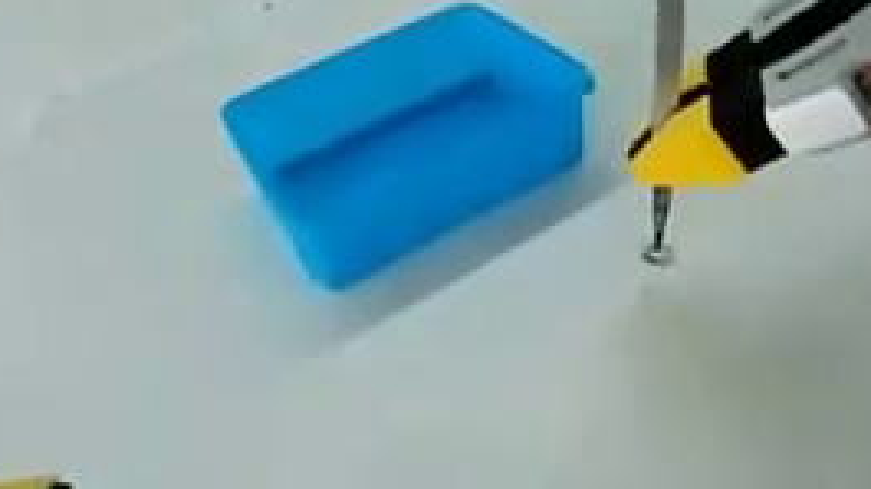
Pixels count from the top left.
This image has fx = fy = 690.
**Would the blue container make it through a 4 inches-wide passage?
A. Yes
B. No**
B.

